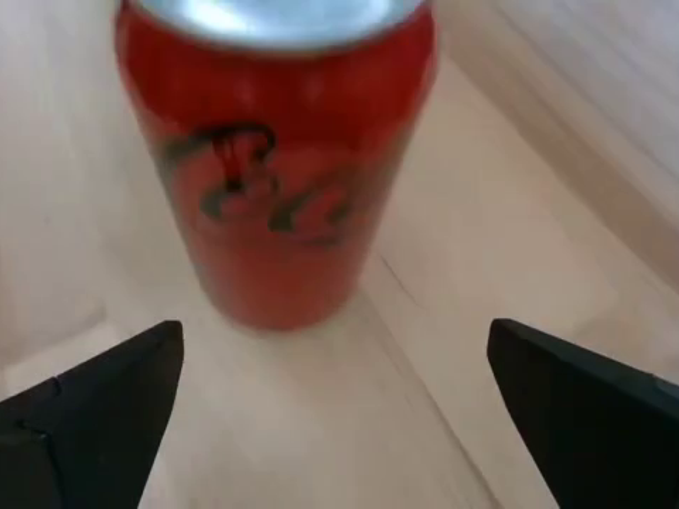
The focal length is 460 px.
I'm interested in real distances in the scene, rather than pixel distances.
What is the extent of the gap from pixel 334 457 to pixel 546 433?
0.084m

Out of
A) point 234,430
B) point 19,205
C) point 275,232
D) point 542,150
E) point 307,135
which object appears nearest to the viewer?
point 307,135

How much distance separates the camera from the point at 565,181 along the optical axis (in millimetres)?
220

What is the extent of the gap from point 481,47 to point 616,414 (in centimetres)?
23.4

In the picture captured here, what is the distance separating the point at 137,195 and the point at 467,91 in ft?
0.556

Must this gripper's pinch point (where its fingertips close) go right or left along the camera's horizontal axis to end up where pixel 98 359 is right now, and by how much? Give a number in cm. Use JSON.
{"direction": "left", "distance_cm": 4.4}

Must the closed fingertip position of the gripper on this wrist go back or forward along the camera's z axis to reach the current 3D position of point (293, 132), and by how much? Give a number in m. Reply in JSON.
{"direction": "back", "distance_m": 0.029}

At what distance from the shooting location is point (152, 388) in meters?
0.086

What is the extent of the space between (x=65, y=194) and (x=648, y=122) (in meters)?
0.281

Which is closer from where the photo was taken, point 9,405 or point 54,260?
point 9,405

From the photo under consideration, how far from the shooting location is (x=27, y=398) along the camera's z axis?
0.208ft

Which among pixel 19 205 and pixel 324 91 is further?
pixel 19 205

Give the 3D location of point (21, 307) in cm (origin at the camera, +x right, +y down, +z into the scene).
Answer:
(-12.0, 2.0, 16.3)

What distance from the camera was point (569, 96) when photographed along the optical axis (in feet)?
0.811

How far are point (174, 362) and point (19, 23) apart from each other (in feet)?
0.794

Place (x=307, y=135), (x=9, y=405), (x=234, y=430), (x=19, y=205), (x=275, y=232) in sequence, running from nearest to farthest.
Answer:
(x=9, y=405), (x=307, y=135), (x=275, y=232), (x=234, y=430), (x=19, y=205)

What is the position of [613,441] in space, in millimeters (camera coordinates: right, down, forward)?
(42, 29, 74)

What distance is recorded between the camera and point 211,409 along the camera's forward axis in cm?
15.6

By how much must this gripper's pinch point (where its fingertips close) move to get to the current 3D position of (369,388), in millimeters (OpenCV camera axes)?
(10, 29, 56)

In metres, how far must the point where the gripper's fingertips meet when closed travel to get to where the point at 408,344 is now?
0.072

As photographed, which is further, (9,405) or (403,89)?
(403,89)

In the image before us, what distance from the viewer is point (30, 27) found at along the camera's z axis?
231 mm

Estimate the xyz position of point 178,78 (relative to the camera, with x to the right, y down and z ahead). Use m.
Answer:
(-0.028, -0.030, 0.077)

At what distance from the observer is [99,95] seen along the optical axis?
0.215 m

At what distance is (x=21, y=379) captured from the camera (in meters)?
0.152

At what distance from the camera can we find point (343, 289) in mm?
158

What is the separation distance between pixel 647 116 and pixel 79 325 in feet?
0.925
